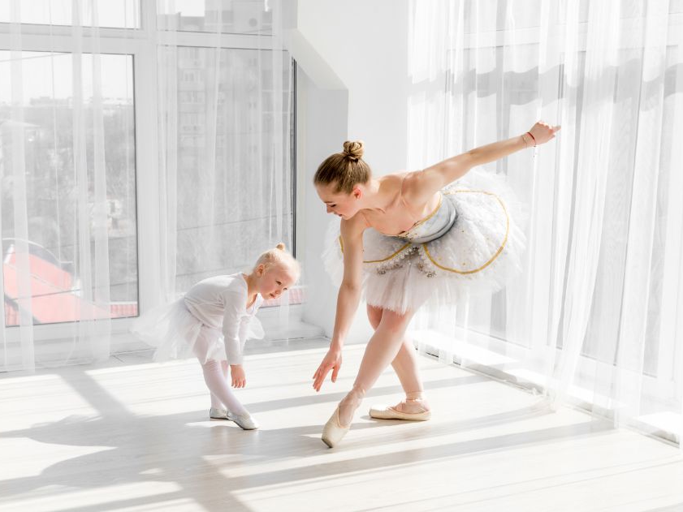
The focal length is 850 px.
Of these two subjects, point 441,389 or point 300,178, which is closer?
point 441,389

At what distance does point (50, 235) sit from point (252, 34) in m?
1.53

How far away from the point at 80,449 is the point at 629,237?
2.23m

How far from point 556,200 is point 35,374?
2633 mm

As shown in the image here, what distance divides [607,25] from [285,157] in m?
2.08

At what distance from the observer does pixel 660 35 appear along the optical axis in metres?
3.15

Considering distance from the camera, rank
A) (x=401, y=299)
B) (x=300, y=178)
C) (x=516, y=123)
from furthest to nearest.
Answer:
(x=300, y=178), (x=516, y=123), (x=401, y=299)

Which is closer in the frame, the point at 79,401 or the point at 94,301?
the point at 79,401

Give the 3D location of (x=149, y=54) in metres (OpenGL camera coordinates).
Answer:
(-1.02, 1.07, -4.56)

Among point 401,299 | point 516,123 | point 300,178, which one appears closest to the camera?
point 401,299

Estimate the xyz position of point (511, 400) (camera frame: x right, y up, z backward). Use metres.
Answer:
(0.76, -0.65, -3.80)

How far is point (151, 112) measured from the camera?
4585mm

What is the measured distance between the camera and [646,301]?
3269 millimetres

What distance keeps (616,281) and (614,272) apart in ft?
0.13

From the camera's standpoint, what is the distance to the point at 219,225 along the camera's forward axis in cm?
477

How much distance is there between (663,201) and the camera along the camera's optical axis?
10.5 ft

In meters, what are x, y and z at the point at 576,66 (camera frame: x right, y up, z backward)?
(0.99, 0.79, -3.57)

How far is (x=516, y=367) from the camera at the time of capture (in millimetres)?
4033

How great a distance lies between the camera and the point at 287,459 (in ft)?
9.94

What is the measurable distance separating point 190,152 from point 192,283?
72cm

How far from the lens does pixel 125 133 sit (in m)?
4.53

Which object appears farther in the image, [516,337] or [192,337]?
[516,337]

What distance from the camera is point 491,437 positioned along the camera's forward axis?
130 inches
